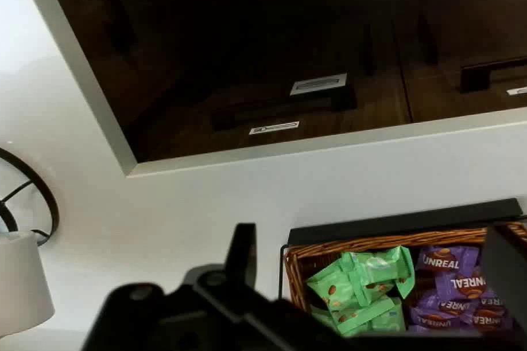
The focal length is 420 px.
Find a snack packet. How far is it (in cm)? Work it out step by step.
Position in the image: (329, 283)
Edges: (321, 270), (344, 307)
Span in the image = sqrt((344 - 321)**2 + (307 - 270)**2) = 44 px
Physical span ~ 6.1 cm
Depth = focal length * physical span / span in the image = 420 * 6.1 / 44 = 58.2 cm
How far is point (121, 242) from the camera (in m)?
0.65
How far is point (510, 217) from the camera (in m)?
0.49
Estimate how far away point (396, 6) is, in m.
0.71
